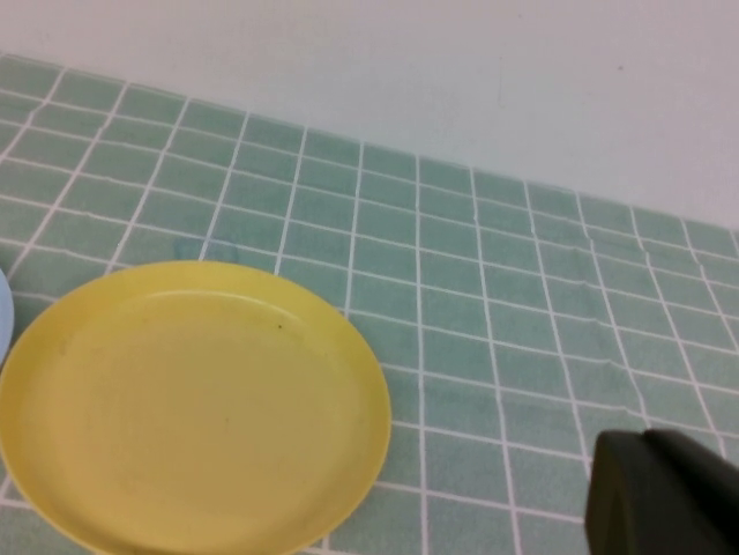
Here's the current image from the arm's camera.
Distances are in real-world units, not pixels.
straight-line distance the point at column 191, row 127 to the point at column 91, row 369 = 255 millimeters
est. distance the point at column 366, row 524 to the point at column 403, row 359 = 116 millimeters
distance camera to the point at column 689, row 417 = 452 millimeters
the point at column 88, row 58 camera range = 562 millimeters
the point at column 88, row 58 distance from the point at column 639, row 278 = 472 millimeters
